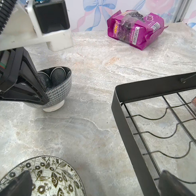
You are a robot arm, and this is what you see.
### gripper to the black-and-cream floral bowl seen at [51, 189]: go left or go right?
Left.

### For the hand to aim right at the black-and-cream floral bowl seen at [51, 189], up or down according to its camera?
Down.

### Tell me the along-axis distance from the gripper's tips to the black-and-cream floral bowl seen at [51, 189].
6.7 cm.

